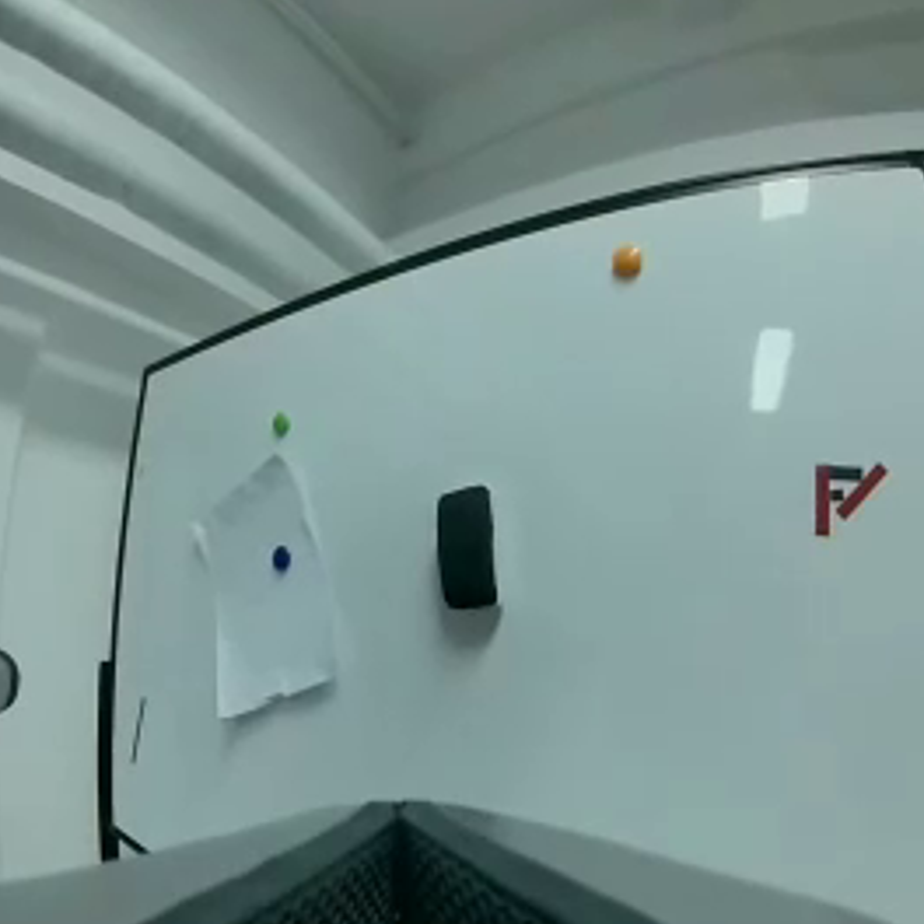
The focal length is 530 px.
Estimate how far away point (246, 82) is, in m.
1.320
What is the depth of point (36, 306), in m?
0.980
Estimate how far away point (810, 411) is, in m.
0.359
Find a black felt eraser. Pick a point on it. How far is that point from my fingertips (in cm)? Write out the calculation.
Where the fingertips would meet: pixel (361, 784), depth ≈ 10.7 cm
Black felt eraser: pixel (463, 512), depth ≈ 49.0 cm
Ahead = object depth − fingertip depth = 49.0 − 10.7 = 38.3 cm
Right of the fingertips ≈ 7.2 cm
Down from the fingertips ≈ -7.5 cm
Total distance = √(ahead² + right² + down²) = √(38.3² + 7.2² + (-7.5)²) = 39.7 cm
